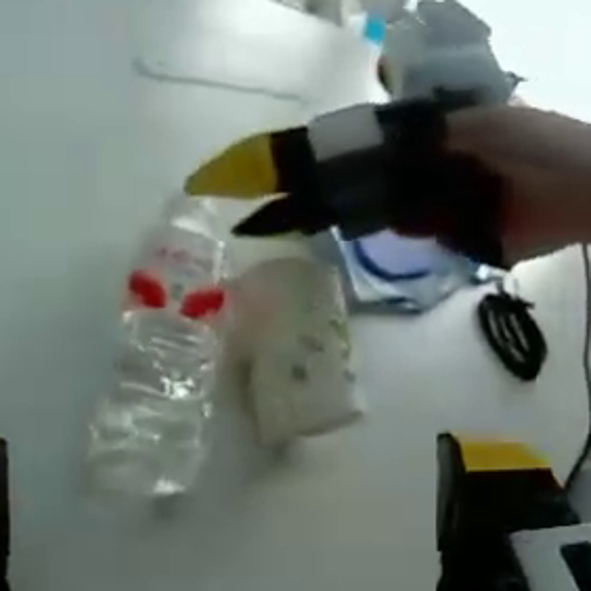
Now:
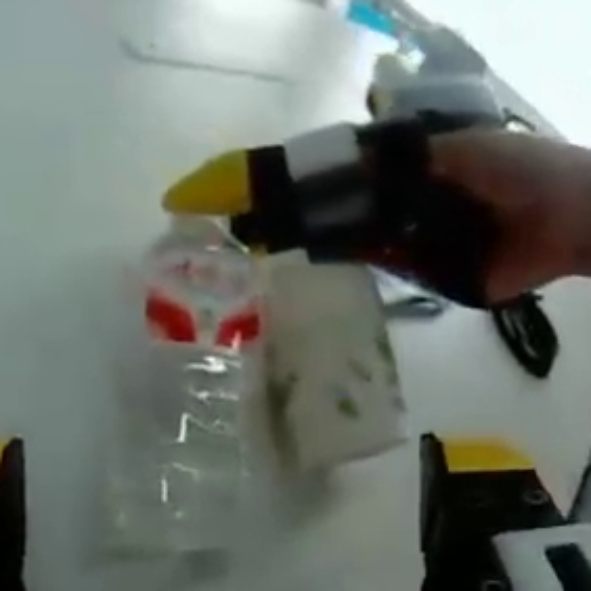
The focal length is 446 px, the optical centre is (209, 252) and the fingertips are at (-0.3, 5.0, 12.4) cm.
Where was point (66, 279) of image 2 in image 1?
[70, 270]
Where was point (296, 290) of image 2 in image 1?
[270, 282]
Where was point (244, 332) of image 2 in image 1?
[211, 307]
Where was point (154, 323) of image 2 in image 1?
[133, 297]
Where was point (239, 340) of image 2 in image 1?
[208, 315]
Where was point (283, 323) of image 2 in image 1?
[254, 309]
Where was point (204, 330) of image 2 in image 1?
[173, 302]
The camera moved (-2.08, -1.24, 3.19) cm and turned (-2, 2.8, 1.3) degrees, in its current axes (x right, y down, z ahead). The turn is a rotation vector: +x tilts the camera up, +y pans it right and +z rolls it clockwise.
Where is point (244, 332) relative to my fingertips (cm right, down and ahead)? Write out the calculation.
Same point in image 1: (211, 307)
Lens distortion: small
Corrected for the turn = (211, 307) rotated by (2, -2.8, -1.3) degrees = (190, 291)
Shift in x = 190 - 244 = -54 px
Pixels from centre = 190 - 209 = -19 px
Depth = (focal length · move right - pixels from centre · move ahead) / shift = (446 · (-2.08) - (-19) · 3.19) / (-54) = (-927.68 - (-60.61)) / (-54) = -867.07 / (-54) = 16.1 cm
Right of the camera = (x - centre x) · depth / focal length = (244 - 209) · 16.1 / 446 = 1.3 cm
Down from the camera = (y - centre y) · depth / focal length = (332 - 252) · 16.1 / 446 = 2.9 cm
Offset = (right, down, depth) - fingertips = (1.3, 2.9, 16.1) - (-0.3, 5.0, 12.4) = (1.6, -2.1, 3.7) cm
Is that point where the fingertips would close? no
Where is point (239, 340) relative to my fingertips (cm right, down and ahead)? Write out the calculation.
Same point in image 1: (208, 315)
Lens distortion: small
Corrected for the turn = (208, 315) rotated by (2, -2.8, -1.3) degrees = (187, 300)
Shift in x = 187 - 239 = -52 px
Pixels from centre = 187 - 209 = -22 px
Depth = (focal length · move right - pixels from centre · move ahead) / shift = (446 · (-2.08) - (-22) · 3.19) / (-52) = (-927.68 - (-70.18)) / (-52) = -857.5 / (-52) = 16.5 cm
Right of the camera = (x - centre x) · depth / focal length = (239 - 209) · 16.5 / 446 = 1.1 cm
Down from the camera = (y - centre y) · depth / focal length = (340 - 252) · 16.5 / 446 = 3.3 cm
Offset = (right, down, depth) - fingertips = (1.1, 3.3, 16.5) - (-0.3, 5.0, 12.4) = (1.4, -1.7, 4.1) cm
Is that point where the fingertips would close? no
